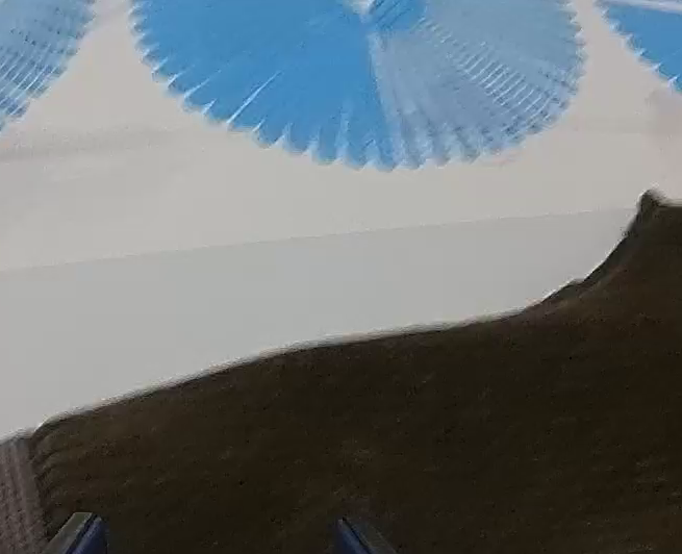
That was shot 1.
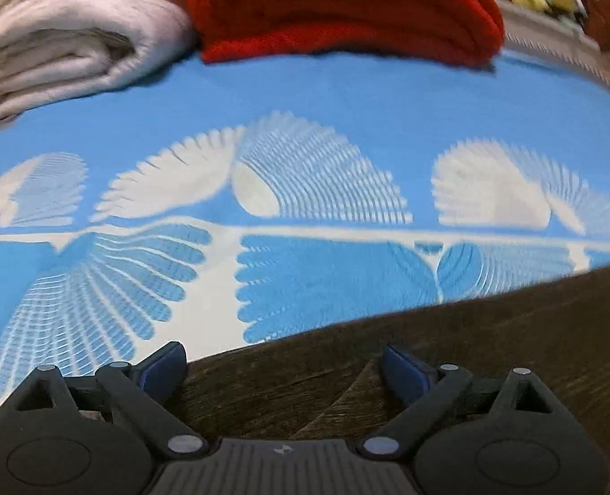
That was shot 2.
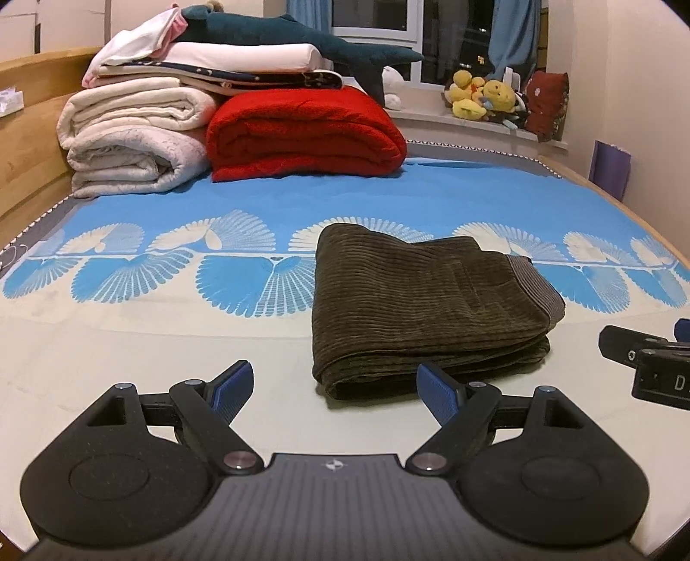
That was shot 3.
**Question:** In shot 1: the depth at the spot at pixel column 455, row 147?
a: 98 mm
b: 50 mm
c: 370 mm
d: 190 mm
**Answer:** c

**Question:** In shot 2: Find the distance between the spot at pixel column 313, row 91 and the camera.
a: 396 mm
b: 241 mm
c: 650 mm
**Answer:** a

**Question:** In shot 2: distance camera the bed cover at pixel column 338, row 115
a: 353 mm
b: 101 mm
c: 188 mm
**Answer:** a

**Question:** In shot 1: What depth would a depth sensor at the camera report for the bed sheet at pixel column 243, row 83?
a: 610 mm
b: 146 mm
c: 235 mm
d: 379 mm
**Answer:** d

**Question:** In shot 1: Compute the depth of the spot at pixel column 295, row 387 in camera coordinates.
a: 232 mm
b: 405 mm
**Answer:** a

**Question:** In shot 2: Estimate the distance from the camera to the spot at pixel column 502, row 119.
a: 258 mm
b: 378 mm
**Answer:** b

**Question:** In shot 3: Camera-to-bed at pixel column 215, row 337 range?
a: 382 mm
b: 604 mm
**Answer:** a

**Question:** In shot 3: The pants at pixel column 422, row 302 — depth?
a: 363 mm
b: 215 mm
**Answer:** a

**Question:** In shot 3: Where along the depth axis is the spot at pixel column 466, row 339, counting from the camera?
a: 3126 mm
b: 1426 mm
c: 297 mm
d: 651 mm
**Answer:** c

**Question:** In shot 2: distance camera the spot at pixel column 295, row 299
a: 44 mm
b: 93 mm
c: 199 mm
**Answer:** c

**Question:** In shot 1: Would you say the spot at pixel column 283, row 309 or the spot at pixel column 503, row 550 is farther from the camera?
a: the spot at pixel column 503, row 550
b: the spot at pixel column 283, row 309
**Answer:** b

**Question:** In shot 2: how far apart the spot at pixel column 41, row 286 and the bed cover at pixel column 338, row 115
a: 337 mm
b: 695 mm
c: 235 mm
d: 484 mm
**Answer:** a

